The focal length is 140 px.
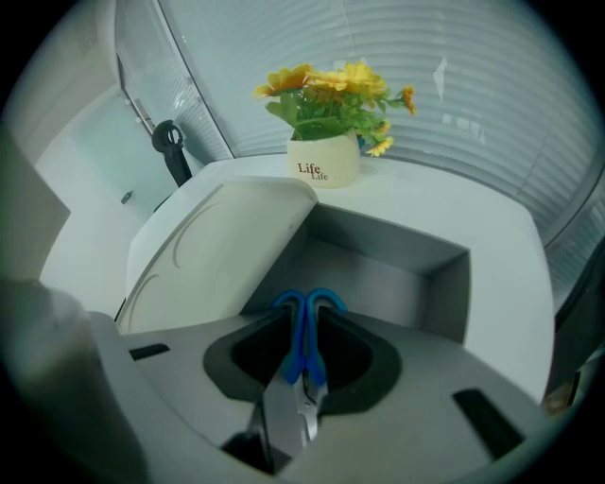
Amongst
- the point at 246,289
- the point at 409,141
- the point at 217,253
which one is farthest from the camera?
the point at 409,141

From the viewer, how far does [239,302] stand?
72 millimetres

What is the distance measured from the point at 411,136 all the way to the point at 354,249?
27.0cm

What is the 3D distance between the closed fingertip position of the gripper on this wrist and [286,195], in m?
0.090

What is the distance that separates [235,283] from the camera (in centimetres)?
7.9

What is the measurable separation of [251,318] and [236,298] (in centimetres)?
1.9

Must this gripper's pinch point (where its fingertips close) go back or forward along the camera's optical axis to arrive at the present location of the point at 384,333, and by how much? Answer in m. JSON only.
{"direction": "back", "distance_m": 0.044}

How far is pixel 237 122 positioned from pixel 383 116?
1.445 feet

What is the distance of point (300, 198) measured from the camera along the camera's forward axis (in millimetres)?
104

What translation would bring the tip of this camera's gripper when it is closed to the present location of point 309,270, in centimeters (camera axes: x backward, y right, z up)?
(-3.6, 1.2, 2.2)

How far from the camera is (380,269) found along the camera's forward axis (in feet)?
0.404

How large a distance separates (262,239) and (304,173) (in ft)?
0.520

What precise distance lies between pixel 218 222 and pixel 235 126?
1.622 feet

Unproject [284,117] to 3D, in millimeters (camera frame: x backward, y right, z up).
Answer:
(-150, -26, 158)

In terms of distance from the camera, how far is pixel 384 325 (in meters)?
0.069

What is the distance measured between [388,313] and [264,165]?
40.8 centimetres

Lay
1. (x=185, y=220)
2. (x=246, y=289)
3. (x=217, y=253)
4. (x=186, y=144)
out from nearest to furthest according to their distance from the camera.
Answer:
(x=246, y=289), (x=217, y=253), (x=185, y=220), (x=186, y=144)

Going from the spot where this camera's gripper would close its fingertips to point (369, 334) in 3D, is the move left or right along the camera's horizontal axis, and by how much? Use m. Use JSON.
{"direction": "right", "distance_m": 0.041}

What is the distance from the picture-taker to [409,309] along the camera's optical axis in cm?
9.8

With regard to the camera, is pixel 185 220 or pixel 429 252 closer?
pixel 429 252

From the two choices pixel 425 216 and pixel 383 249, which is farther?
pixel 425 216

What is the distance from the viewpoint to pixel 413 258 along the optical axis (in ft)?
0.326

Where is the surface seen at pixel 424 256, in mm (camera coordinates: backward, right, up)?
(-90, 92, -12)

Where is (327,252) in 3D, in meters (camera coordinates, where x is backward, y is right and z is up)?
(-0.149, 0.024, -0.013)

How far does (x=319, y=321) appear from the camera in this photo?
97mm

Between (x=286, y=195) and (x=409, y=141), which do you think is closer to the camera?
(x=286, y=195)

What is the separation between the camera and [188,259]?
0.337 feet
